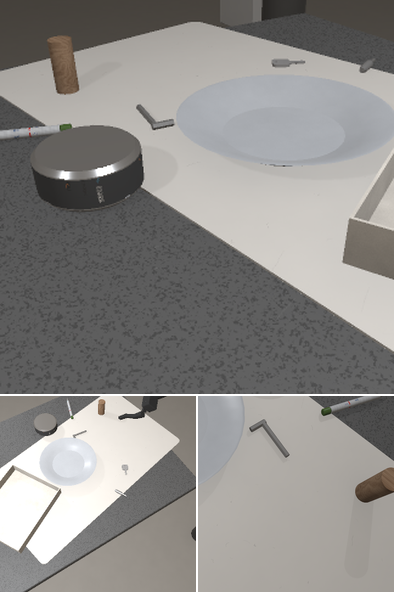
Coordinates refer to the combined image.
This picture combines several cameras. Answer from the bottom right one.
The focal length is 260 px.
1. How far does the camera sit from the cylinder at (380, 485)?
28.7 centimeters.
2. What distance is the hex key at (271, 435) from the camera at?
32.1 centimeters.
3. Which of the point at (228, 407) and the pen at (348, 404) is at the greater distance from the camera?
The pen at (348, 404).
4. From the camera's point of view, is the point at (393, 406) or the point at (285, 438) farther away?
The point at (393, 406).
